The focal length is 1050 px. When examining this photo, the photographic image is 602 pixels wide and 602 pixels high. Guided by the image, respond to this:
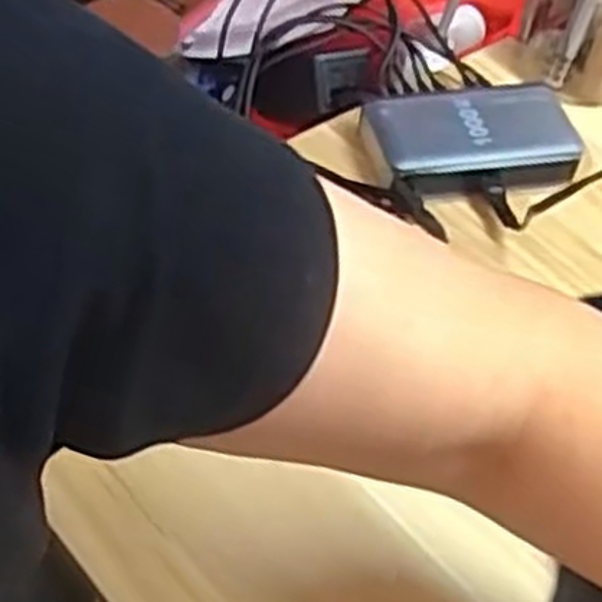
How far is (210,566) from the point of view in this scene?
0.48 meters

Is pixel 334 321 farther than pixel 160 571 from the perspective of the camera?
No

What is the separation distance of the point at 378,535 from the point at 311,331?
23.1cm

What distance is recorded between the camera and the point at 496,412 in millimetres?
339

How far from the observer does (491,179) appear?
2.179 feet

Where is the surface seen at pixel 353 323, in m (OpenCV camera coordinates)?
(0.015, 0.007, 0.301)

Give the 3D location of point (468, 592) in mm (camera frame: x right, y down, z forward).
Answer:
(78, 135, 483)

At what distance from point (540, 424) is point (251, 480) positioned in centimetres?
19.7

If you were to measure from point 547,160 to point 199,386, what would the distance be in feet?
1.46

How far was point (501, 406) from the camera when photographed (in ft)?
1.11

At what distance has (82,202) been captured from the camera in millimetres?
221

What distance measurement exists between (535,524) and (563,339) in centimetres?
7.1

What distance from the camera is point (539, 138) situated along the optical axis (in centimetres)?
67.0

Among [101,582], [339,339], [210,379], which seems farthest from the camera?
[101,582]

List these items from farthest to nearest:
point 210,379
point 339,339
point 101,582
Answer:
point 101,582, point 339,339, point 210,379

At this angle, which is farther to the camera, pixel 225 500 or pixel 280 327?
pixel 225 500

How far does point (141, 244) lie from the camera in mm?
236

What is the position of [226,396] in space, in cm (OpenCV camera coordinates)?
(-2.0, 2.6, 27.9)

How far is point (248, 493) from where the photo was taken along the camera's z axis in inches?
19.89

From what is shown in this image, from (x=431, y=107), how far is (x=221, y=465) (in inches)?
11.57

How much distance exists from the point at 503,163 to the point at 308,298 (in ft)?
1.33

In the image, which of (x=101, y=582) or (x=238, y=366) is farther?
(x=101, y=582)

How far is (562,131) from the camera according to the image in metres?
0.68
